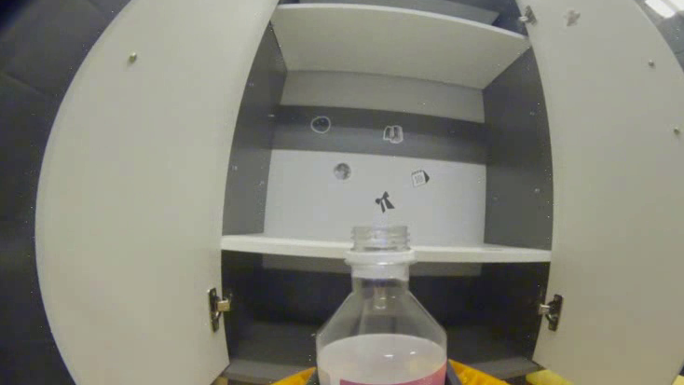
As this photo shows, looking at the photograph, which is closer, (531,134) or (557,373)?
(557,373)

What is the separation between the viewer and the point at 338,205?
2.100 ft

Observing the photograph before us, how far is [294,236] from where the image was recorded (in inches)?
24.99

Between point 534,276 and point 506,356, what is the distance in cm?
16.0

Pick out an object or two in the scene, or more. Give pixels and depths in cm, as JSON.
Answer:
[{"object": "cabinet", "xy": [388, 158], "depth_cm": 65.4}, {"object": "white shelf", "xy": [299, 247], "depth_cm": 35.1}]

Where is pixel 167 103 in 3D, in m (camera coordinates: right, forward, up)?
(-0.162, 0.229, 0.096)

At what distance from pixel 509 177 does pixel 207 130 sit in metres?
0.545

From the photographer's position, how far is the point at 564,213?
0.346 meters

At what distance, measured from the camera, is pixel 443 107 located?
2.203 ft

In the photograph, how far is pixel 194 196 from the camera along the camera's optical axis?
304 millimetres

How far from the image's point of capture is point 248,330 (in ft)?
1.538

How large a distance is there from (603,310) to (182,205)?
19.97 inches

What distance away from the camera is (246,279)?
475 millimetres

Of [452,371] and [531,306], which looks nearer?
[452,371]

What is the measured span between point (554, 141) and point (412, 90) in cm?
38.7

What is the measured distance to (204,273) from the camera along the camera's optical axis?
12.85 inches

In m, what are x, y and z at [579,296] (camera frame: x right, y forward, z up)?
(0.314, 0.280, -0.152)

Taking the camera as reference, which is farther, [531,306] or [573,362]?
[531,306]
